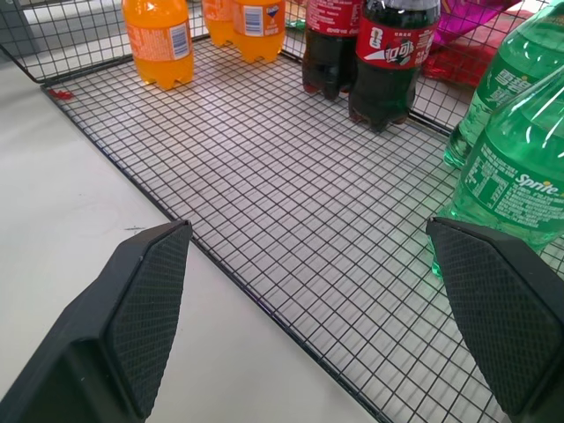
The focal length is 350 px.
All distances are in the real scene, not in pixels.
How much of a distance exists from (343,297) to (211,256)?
90 mm

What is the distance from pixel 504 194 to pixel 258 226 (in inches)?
6.02

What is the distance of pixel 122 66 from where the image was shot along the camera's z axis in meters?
0.411

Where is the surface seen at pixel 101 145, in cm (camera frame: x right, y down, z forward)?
(-15.6, -5.7, 30.6)

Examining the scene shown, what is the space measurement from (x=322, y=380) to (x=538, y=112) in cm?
16.7

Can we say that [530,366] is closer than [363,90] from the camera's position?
Yes

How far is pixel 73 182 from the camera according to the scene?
27.3 centimetres

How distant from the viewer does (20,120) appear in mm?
324

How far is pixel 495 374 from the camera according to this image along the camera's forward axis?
73 mm

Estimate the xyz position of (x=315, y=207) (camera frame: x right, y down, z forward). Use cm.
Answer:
(2.9, -0.2, 27.1)

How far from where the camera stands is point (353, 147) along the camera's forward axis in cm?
32.6

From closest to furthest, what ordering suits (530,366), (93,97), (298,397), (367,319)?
(530,366), (298,397), (367,319), (93,97)

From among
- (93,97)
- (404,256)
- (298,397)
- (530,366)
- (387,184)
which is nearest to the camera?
(530,366)

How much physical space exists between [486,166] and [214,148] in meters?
0.216

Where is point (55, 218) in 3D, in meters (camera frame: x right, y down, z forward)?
(-0.159, 0.006, 0.247)

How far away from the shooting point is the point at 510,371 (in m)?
0.068

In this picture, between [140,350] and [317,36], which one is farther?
[317,36]

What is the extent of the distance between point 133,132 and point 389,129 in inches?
9.77

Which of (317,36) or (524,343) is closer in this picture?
(524,343)

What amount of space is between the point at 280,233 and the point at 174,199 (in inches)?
3.40

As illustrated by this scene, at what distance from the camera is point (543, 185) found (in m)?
0.163

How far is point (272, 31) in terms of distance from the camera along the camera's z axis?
0.400 m

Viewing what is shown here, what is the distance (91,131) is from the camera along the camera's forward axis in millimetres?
319
